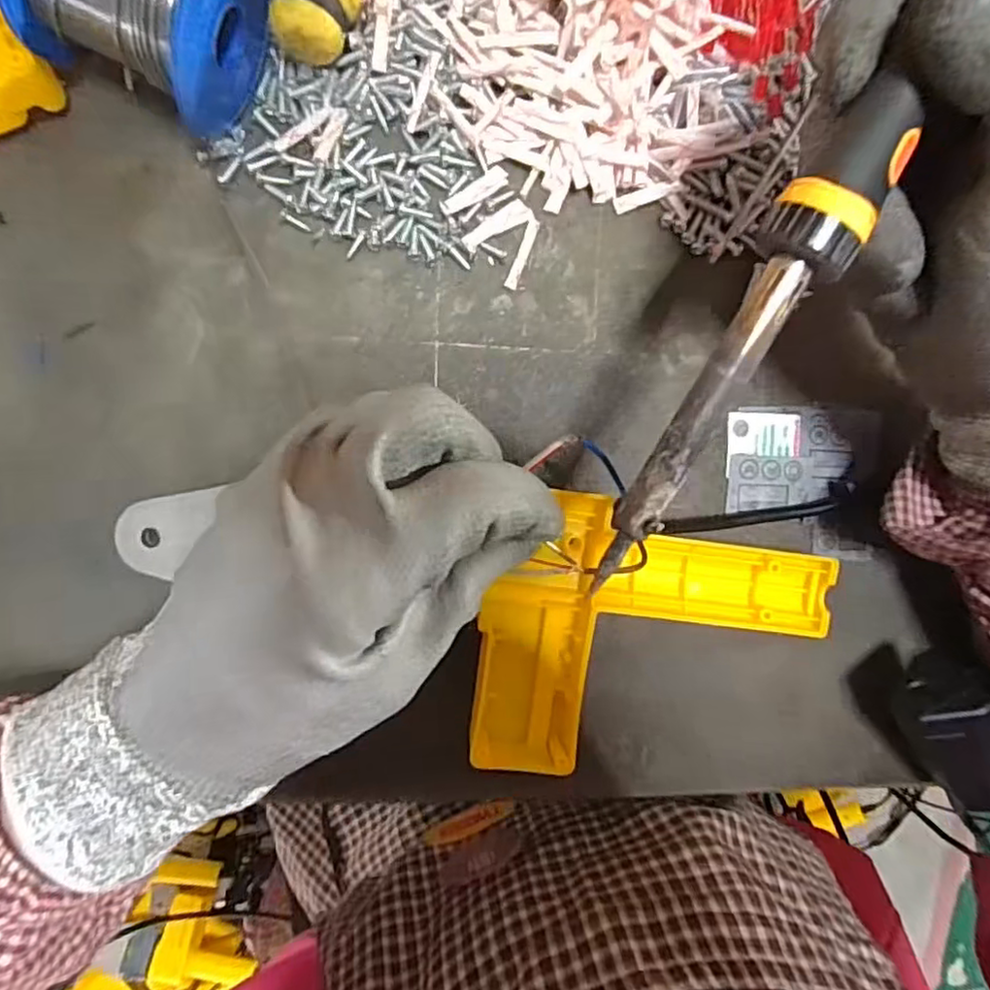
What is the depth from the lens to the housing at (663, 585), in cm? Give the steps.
Opposite edges: (477, 623), (831, 623)
Physical size across the view: about 15.2 cm
Apparent size = 831 - 477 = 354 px
Focal length: about 640 px
Distance = focal length * physical size / apparent size = 640 * 15.2 / 354 = 27.5 cm
